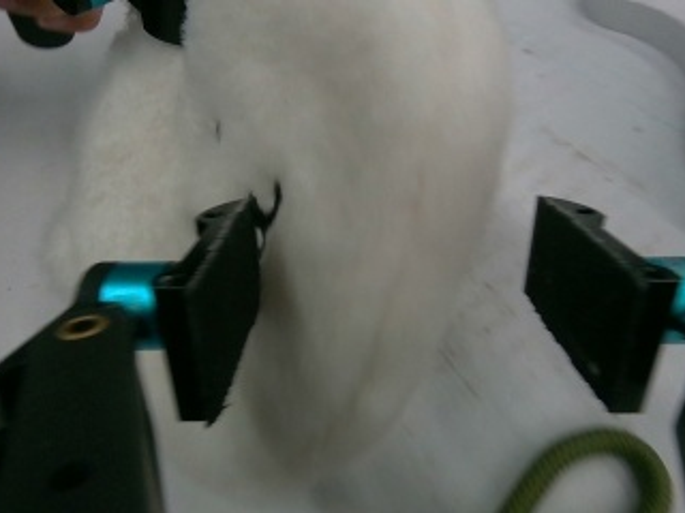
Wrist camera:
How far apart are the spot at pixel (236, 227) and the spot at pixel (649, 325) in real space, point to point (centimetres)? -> 7.7 centimeters.
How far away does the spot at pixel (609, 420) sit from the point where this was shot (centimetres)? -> 12.9 centimeters.
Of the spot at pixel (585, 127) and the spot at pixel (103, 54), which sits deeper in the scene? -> The spot at pixel (103, 54).
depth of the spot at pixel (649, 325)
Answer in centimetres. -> 7.2 centimeters.
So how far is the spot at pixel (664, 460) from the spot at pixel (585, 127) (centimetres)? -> 13.2 centimeters.
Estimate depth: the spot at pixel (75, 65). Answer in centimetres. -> 29.4 centimeters.
